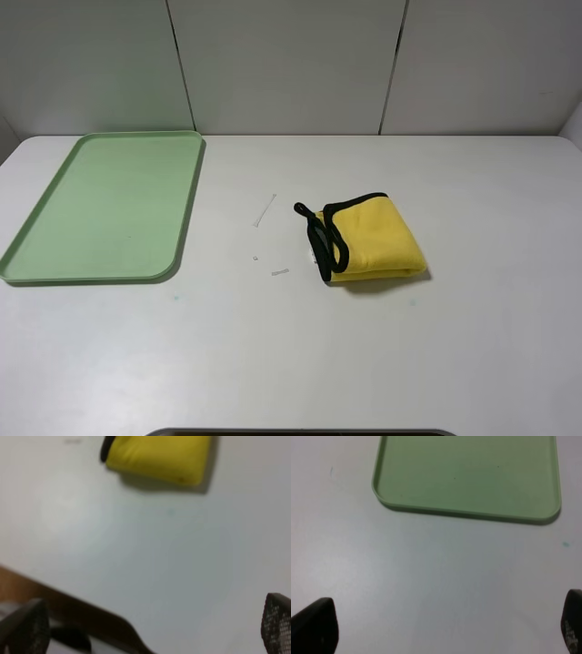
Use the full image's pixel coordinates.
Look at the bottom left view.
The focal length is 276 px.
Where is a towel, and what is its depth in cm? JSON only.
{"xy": [159, 456], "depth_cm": 38.6}
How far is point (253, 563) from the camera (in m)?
0.375
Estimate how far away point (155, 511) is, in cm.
40.7
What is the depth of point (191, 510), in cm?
40.1
